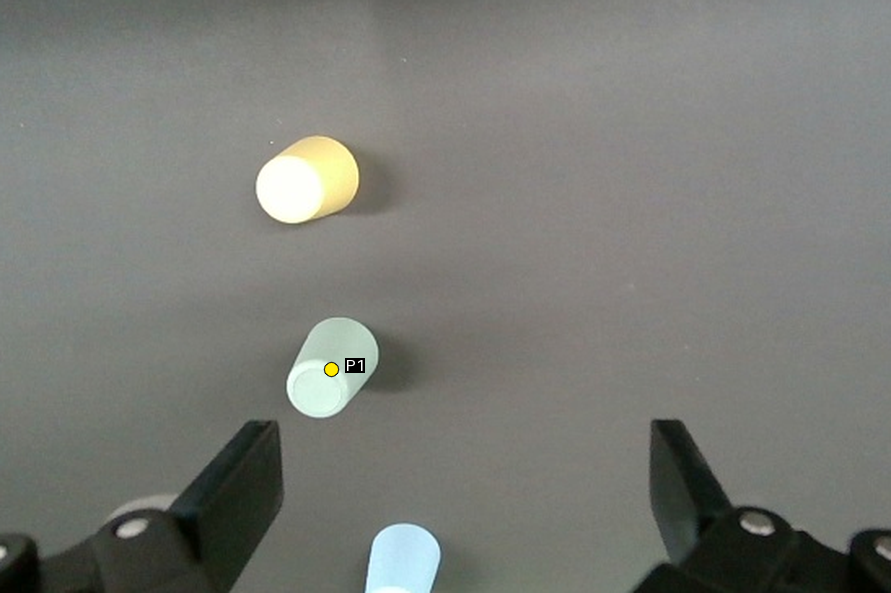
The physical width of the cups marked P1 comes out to 66 millimetres.
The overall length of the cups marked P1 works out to 102 millimetres.
